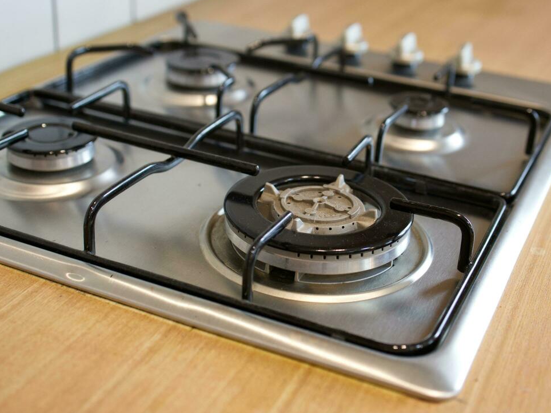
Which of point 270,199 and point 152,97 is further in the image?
point 152,97

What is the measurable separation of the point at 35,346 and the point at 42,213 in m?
0.17

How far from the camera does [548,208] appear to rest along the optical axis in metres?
0.72

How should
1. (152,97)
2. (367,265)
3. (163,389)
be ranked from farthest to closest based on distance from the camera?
(152,97)
(367,265)
(163,389)

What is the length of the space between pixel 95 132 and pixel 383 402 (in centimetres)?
35

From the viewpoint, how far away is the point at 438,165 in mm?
789

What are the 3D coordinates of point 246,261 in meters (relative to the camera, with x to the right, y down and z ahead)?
(-0.02, 0.04, 0.52)

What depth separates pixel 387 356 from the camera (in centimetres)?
49

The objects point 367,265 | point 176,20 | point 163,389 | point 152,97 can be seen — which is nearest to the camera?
point 163,389

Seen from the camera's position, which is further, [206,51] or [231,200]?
[206,51]

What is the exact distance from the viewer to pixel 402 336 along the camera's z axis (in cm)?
52

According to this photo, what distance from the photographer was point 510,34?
1264 millimetres

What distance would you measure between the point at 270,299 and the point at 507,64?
723 mm

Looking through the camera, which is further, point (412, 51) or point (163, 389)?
point (412, 51)

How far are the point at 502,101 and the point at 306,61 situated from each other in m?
0.27

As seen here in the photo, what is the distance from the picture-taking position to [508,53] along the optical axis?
117cm

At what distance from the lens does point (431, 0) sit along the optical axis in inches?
56.4

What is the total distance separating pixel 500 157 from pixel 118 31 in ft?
2.03

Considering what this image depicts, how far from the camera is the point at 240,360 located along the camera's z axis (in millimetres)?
497

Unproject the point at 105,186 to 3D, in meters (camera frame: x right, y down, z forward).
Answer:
(-0.15, -0.02, 0.70)

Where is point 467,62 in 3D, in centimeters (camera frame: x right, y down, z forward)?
(25, -19, 102)

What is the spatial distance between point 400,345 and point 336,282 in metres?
0.09

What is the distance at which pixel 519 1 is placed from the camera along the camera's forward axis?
1.46m
